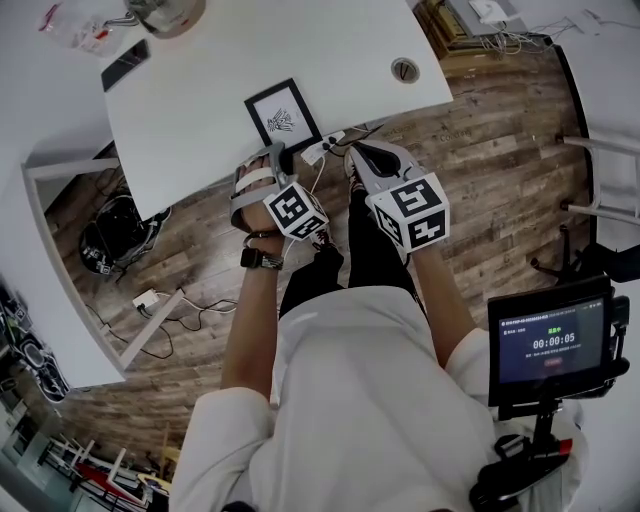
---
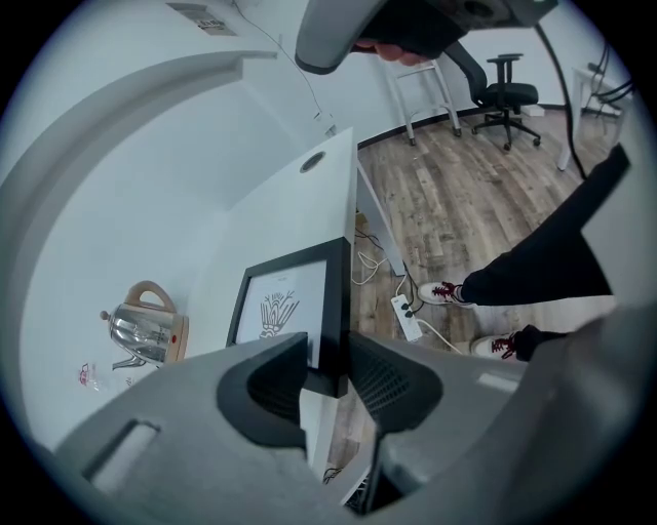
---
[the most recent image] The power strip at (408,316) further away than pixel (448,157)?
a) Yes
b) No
b)
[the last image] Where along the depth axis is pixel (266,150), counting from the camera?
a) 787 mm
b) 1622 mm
a)
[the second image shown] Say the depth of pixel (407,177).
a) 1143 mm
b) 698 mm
a)
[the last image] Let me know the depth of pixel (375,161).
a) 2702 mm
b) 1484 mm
b)
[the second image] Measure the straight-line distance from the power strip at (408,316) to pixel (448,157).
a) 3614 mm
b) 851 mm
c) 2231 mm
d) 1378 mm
d)
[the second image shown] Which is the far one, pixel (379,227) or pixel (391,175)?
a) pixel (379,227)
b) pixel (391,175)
b)
